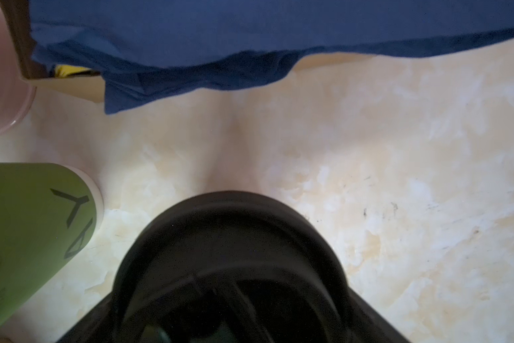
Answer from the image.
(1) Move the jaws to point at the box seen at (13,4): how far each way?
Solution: 0.104 metres to the left, 0.107 metres up
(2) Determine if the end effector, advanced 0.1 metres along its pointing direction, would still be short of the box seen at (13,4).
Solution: nope
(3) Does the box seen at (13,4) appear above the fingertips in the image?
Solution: yep
